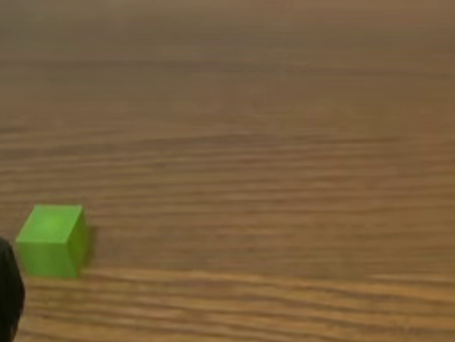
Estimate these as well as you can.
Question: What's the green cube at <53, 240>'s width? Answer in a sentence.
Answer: From the image, the width of the green cube at <53, 240> is estimated at 0.036 m.

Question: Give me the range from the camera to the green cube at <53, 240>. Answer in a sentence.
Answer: The estimated depth of the green cube at <53, 240> from the camera is 0.303 m.

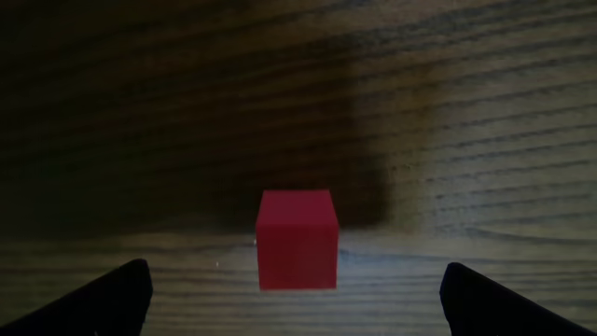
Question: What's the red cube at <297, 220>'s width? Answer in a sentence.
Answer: From the image, the width of the red cube at <297, 220> is estimated at 0.025 m.

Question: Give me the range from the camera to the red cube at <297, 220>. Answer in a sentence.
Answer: The estimated depth of the red cube at <297, 220> from the camera is 0.096 m.

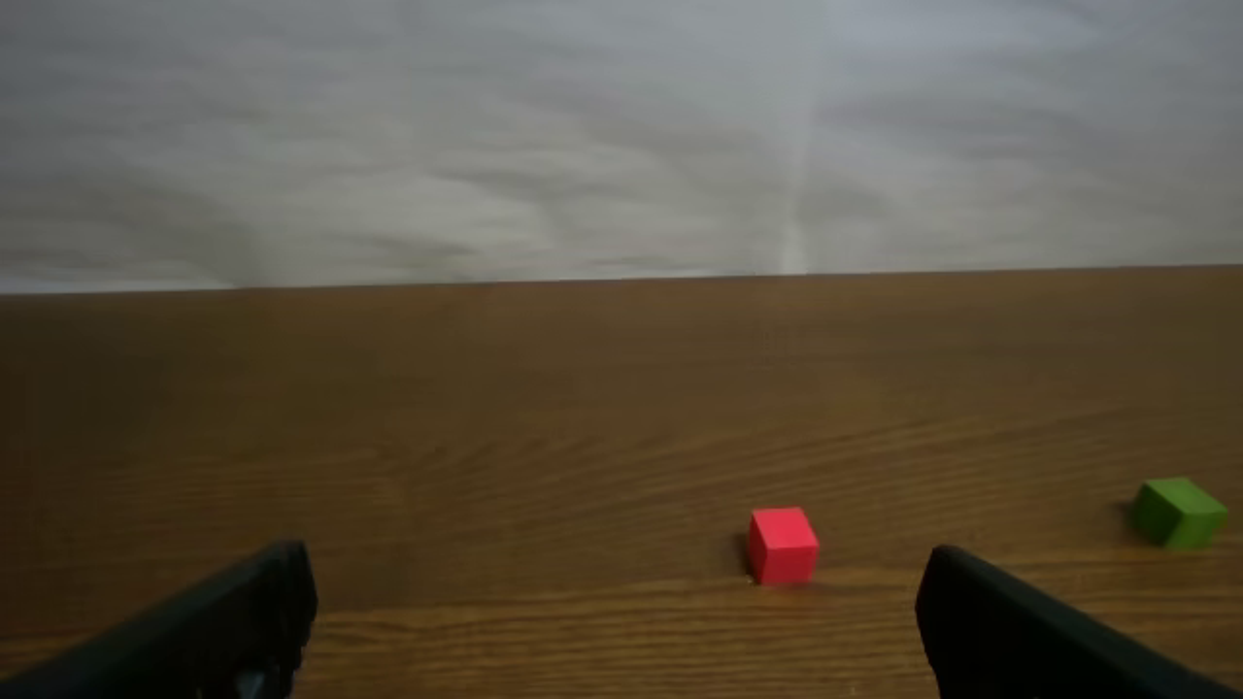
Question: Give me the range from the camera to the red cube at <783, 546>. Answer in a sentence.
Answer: The estimated depth of the red cube at <783, 546> from the camera is 0.303 m.

